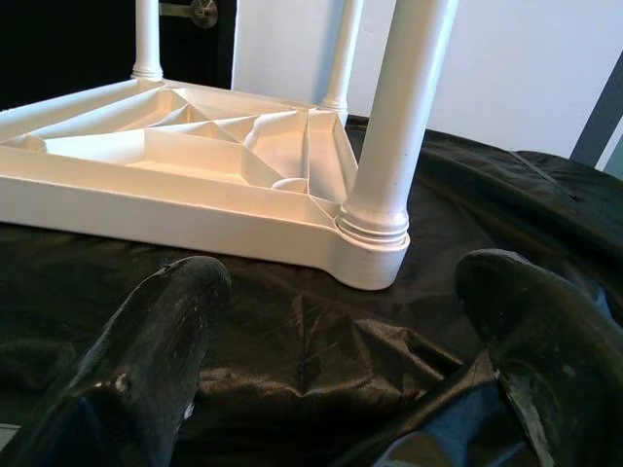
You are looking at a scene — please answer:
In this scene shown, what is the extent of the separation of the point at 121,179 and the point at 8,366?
0.165 meters

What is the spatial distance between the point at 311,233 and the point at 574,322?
0.220m

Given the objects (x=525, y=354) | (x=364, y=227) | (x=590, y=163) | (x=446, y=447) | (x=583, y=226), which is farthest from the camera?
(x=590, y=163)

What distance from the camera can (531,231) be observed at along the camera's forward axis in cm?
41.4

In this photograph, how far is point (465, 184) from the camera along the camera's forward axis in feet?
1.649

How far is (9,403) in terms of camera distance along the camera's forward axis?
0.186 meters

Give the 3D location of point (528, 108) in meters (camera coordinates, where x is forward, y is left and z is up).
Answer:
(0.830, -0.463, 0.248)

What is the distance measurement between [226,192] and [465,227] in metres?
0.250

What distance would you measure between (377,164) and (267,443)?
0.558 ft

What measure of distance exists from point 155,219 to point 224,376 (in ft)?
0.440

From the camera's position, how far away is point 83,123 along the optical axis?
1.280ft

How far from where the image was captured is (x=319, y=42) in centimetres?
80.1

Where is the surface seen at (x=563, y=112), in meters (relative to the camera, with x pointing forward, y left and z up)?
(0.832, -0.540, 0.241)

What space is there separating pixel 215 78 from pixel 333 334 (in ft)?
2.495

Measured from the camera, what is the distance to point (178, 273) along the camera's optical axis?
0.080 metres

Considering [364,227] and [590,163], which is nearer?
[364,227]

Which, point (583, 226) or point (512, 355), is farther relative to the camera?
point (583, 226)

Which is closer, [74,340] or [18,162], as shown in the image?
[74,340]

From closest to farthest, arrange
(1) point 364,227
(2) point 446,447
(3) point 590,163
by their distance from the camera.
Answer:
1. (2) point 446,447
2. (1) point 364,227
3. (3) point 590,163

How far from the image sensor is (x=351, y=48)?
0.663 meters

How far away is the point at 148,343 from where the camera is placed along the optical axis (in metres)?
0.062

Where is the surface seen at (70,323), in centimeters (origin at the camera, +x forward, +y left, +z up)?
(20.2, 12.5, -5.1)

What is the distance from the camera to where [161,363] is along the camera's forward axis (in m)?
0.064
